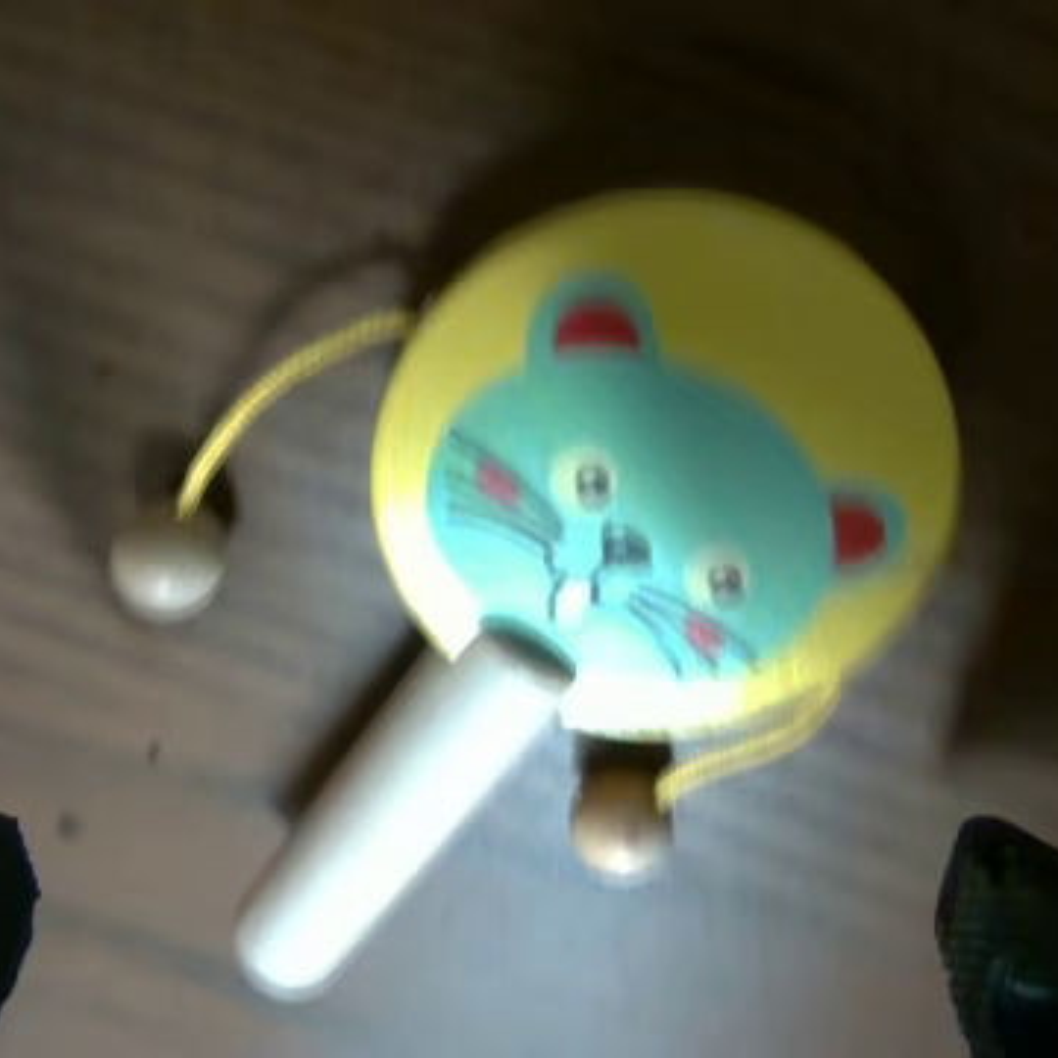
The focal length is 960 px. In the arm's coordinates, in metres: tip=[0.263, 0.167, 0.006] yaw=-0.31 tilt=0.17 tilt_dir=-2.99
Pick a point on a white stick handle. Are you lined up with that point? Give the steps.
White stick handle: pixel (468, 715)
Spot straight below the gripper: (474, 817)
Error right in the picture ≈ -0.001 m
Error up in the picture ≈ 0.013 m
Picture right, in the arm's axes = (cos(yaw), sin(yaw)) = (cos(-0.31), sin(-0.31)) = (0.952, -0.305)
Picture up, in the arm's axes = (-sin(yaw), cos(yaw)) = (0.305, 0.952)
Move = error right × picture right + error up × picture up = -0.001 × (0.952, -0.305) + 0.013 × (0.305, 0.952) = (0.003, 0.013) m
New position = tip + move = (0.263, 0.167) + (0.003, 0.013) = (0.266, 0.180) m
Length of the move = √(0.003² + 0.013²) = 0.013 m
Lined up (within 0.02 m)? 0.013 < 0.02, so yes
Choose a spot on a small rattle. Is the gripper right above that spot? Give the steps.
Small rattle: pixel (671, 451)
Spot straight below the gripper: (474, 817)
Error right in the picture ≈ 0.016 m
Error up in the picture ≈ 0.043 m
Picture right, in the arm's axes = (cos(yaw), sin(yaw)) = (cos(-0.31), sin(-0.31)) = (0.952, -0.305)
Picture up, in the arm's axes = (-sin(yaw), cos(yaw)) = (0.305, 0.952)
Move = error right × picture right + error up × picture up = 0.016 × (0.952, -0.305) + 0.043 × (0.305, 0.952) = (0.028, 0.036) m
New position = tip + move = (0.263, 0.167) + (0.028, 0.036) = (0.291, 0.203) m
Length of the move = √(0.028² + 0.036²) = 0.046 m
Lined up (within 0.02 m)? 0.046 ≥ 0.02, so no
